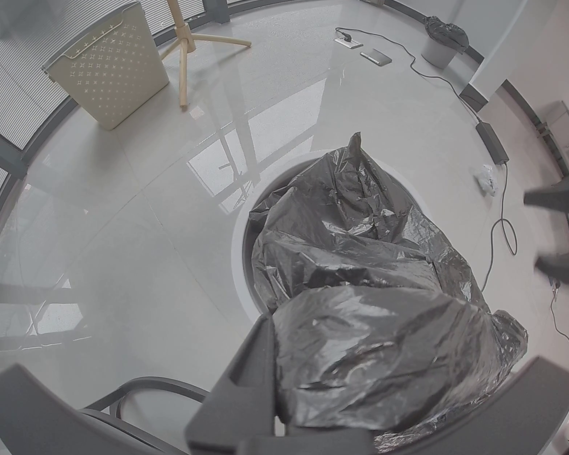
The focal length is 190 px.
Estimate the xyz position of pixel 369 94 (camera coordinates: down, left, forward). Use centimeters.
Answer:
(-48.0, -31.5, 55.7)

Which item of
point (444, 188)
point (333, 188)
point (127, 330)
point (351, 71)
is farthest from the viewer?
point (351, 71)

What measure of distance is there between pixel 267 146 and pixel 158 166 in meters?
0.322

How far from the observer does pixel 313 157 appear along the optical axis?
0.209m

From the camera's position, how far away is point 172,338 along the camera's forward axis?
364 mm

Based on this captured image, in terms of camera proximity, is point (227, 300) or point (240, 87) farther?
point (240, 87)

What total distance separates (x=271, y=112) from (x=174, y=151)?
316 millimetres

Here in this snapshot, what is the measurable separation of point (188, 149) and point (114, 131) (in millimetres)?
387

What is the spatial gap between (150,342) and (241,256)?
422 millimetres

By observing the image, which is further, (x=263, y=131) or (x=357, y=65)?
(x=357, y=65)

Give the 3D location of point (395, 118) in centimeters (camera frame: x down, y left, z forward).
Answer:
(-36.9, -38.6, 53.4)

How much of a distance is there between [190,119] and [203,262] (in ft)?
1.485

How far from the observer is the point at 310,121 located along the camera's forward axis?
51.1cm

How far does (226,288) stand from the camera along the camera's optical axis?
39.8 centimetres

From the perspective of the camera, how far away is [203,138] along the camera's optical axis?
48.8 centimetres

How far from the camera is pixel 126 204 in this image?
1.423ft

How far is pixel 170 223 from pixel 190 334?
271 millimetres

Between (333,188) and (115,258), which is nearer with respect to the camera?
(333,188)

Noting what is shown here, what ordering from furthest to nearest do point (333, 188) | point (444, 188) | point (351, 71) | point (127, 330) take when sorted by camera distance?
point (351, 71) → point (444, 188) → point (127, 330) → point (333, 188)

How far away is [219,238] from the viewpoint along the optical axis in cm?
42.3

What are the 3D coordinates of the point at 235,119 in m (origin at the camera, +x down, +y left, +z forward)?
(-0.326, 0.147, 0.506)

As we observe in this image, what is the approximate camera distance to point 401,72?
0.617 metres

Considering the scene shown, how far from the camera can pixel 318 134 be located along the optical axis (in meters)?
0.501
